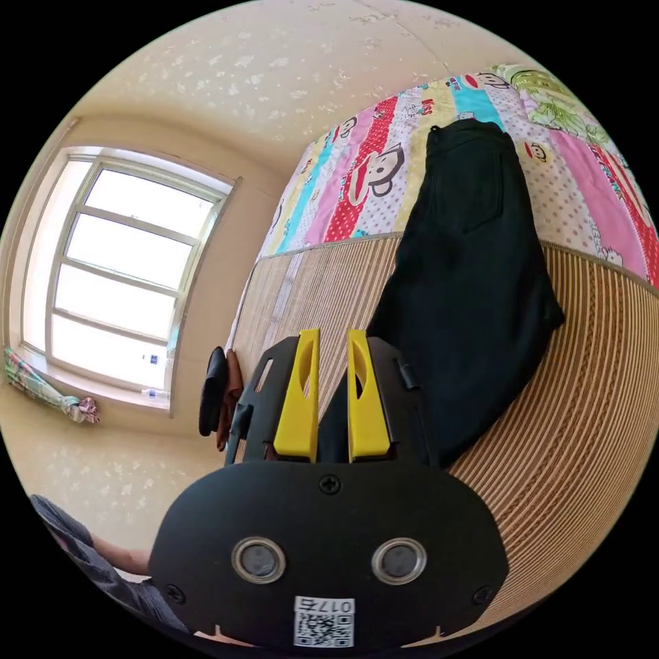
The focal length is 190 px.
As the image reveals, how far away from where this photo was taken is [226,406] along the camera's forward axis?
28.18 inches

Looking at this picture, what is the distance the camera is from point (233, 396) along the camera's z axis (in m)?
0.702

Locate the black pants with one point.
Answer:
[473,274]

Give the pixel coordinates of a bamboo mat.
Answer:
(583, 412)

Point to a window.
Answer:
(117, 268)

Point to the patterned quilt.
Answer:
(357, 185)
